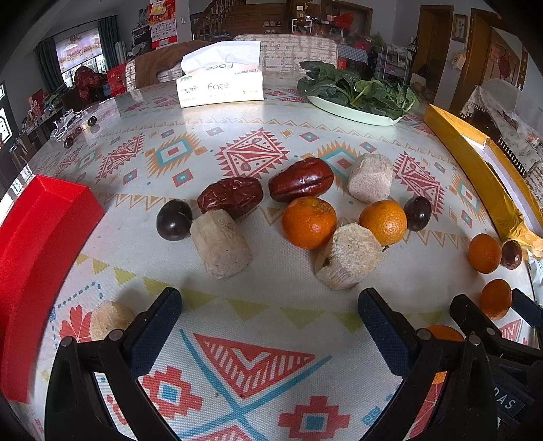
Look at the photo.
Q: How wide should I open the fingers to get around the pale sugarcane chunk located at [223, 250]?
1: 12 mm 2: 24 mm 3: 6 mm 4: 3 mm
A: 2: 24 mm
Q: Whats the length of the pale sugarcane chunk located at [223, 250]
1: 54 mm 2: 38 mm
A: 2: 38 mm
